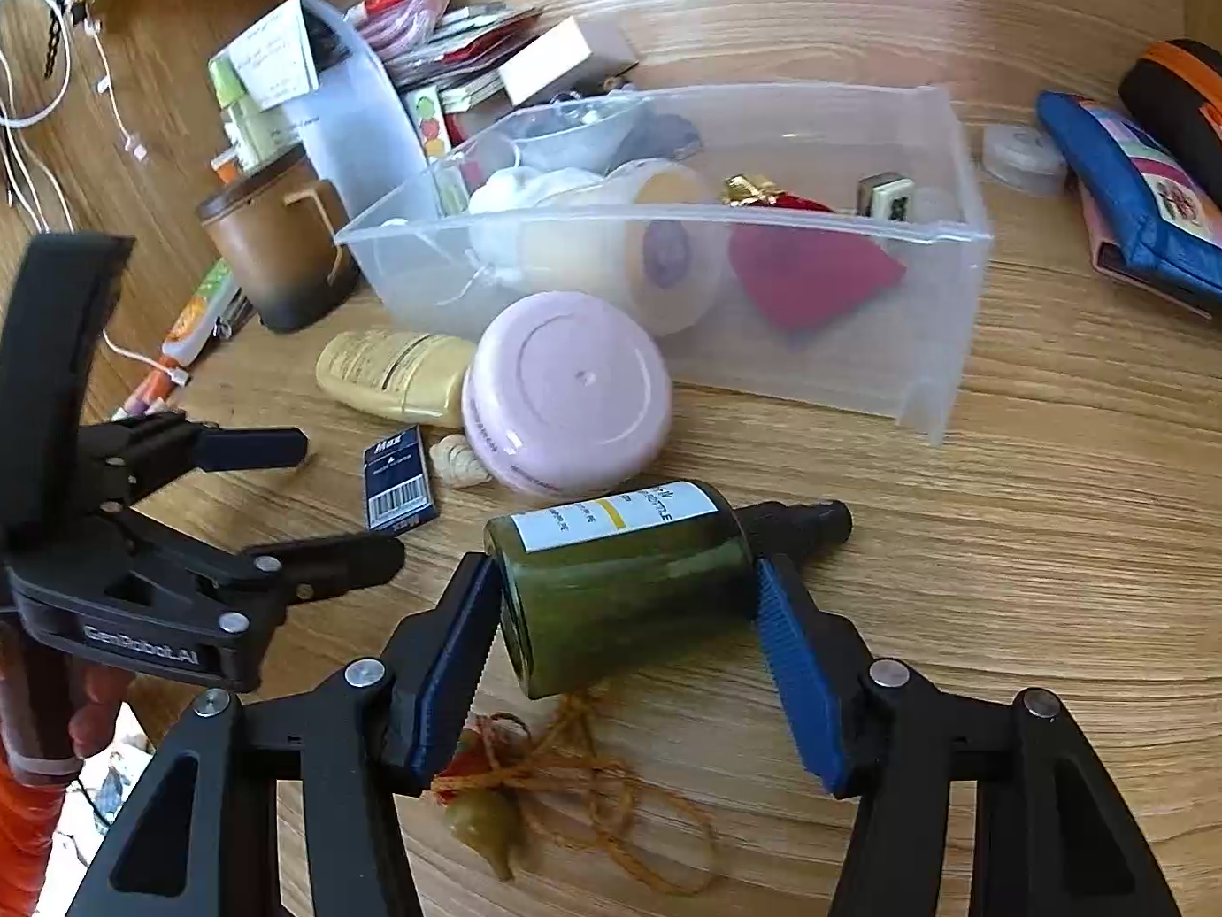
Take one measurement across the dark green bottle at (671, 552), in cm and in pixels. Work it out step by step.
Physical span ≈ 3.6 cm
Edges: (659, 486), (690, 645)
Span in the image = √((690 − 659)² + (645 − 486)²) = 162 px
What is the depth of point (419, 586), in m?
0.168
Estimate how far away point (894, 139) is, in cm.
22.1
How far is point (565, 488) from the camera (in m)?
0.143
